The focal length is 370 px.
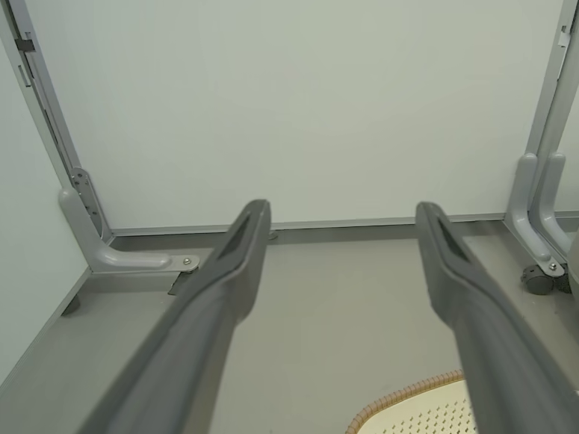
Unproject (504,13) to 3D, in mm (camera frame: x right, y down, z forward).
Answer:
(389, -370, 597)

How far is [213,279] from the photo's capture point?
81 millimetres

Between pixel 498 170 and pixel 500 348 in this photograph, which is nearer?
pixel 500 348

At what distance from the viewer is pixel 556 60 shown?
2.095ft

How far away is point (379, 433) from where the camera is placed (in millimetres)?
439

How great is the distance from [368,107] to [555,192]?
489 millimetres

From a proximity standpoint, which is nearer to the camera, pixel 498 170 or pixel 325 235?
pixel 498 170

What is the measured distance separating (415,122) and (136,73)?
54.4 centimetres

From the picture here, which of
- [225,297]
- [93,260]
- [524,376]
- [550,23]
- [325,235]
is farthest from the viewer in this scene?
[325,235]

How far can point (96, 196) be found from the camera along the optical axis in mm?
842

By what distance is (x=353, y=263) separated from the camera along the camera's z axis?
84.8 centimetres

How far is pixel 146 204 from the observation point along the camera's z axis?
852 millimetres

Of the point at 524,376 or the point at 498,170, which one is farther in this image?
the point at 498,170

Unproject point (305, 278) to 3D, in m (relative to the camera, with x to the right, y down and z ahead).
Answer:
(0.038, 0.136, 0.826)

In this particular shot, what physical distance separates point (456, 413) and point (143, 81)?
74.3cm

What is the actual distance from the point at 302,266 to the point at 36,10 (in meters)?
0.692

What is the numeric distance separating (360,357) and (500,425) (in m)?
0.635

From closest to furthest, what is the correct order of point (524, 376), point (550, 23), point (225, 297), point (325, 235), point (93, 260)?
point (524, 376) → point (225, 297) → point (550, 23) → point (93, 260) → point (325, 235)

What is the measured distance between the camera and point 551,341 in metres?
0.626

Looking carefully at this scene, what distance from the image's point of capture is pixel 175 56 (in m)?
0.669

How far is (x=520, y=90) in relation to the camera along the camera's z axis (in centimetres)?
67.1

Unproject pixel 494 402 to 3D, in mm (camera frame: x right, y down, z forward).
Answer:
(36, 32, 61)

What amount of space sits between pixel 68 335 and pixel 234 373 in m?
0.352
